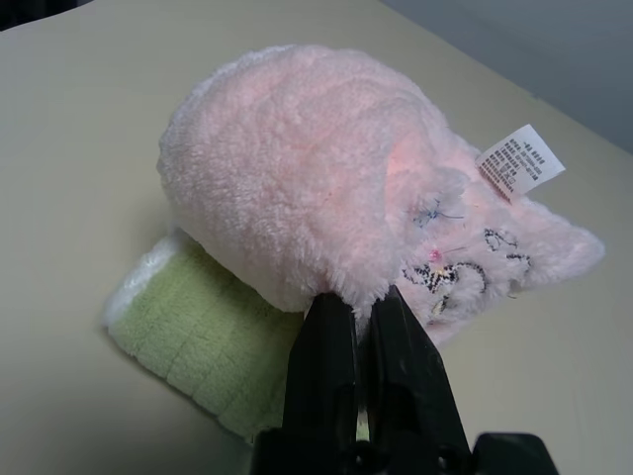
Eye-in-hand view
Is the distance from the camera to pixel (x=146, y=370) smaller than the distance from the camera to pixel (x=373, y=223)?
Answer:
No.
Let me check the distance from pixel (x=302, y=69) to pixel (x=146, y=370). In cm, please. Tell me briefly.
Answer:
I get 12.9cm.
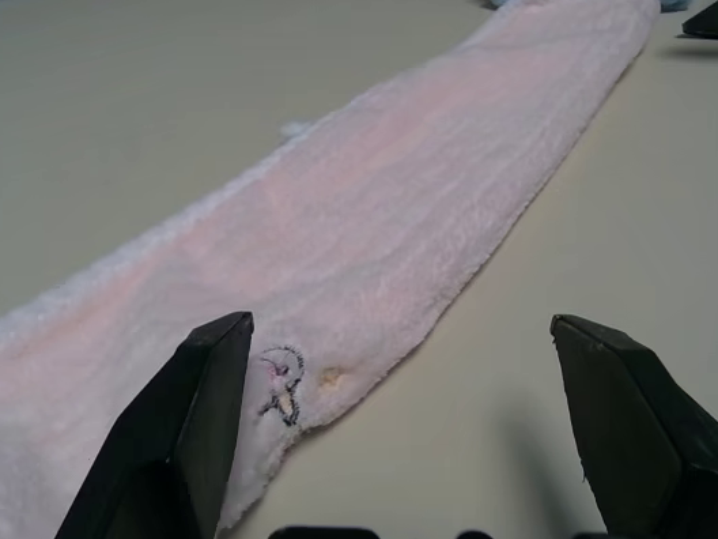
Is the distance from the camera to pixel (x=87, y=40) smaller than the distance from the camera to pixel (x=431, y=217)?
Answer:
No.
Let me check the distance from pixel (x=208, y=328) to pixel (x=87, y=40). In cm, please. Tell me briefly.
Answer:
I get 53.1cm.
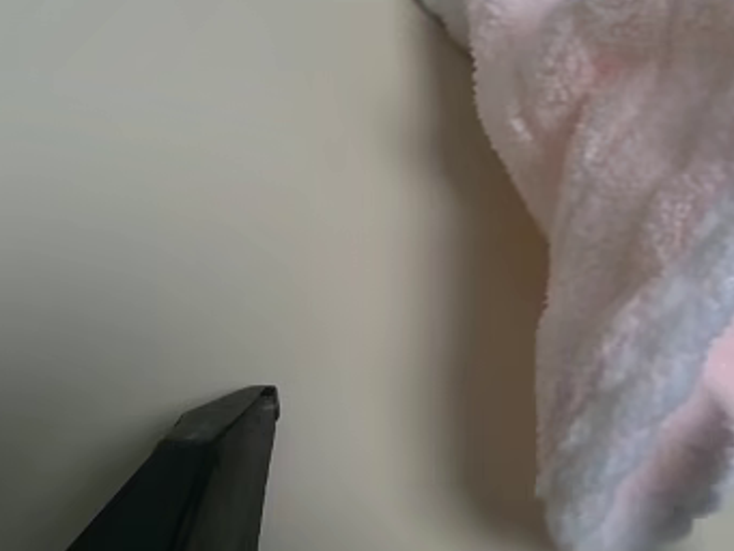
Is the distance from the camera to pixel (x=218, y=461) smaller than the distance from the camera to pixel (x=35, y=201)?
Answer:
Yes.
Let me check the distance from pixel (x=487, y=330) to pixel (x=653, y=130). In cm, please. Tell me briefly.
Answer:
I get 4.3cm.
